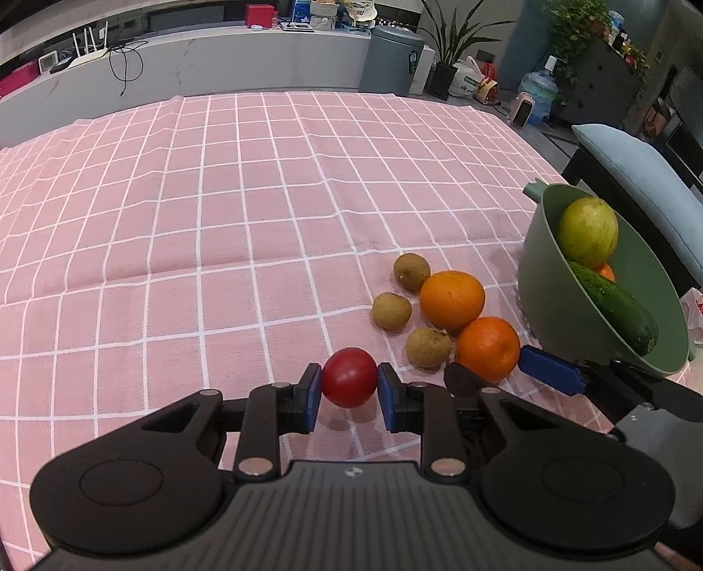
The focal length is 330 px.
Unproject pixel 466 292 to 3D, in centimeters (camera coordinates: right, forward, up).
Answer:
(7.3, 20.4, 0.1)

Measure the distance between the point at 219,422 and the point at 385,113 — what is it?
462 millimetres

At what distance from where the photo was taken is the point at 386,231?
0.893ft

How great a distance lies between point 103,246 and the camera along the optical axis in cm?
20.7

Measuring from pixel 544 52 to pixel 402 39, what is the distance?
1.622 m

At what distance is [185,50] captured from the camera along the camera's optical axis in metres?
0.998

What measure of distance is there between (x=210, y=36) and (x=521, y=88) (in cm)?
199.3

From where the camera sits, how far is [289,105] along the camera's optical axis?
38.9cm

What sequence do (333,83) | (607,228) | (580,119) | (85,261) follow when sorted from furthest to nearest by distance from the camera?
(580,119) → (333,83) → (607,228) → (85,261)

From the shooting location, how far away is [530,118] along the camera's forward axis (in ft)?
6.044

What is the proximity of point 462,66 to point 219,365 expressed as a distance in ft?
7.315

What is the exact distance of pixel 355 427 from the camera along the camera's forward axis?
0.176m

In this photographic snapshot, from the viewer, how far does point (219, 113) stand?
0.352 meters

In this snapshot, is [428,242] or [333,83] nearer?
[428,242]

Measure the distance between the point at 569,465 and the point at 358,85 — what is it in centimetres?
181.2

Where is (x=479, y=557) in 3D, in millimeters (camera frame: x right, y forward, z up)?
(19, 34, -39)

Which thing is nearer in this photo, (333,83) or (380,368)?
(380,368)

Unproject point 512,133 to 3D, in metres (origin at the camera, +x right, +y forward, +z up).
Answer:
(0.302, 0.520, 0.308)

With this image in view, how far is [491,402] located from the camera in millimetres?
91

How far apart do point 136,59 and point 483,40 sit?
1.710 metres

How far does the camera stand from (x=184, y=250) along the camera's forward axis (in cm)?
22.1

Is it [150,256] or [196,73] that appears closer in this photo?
[150,256]

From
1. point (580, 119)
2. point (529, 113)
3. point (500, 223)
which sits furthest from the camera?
point (580, 119)
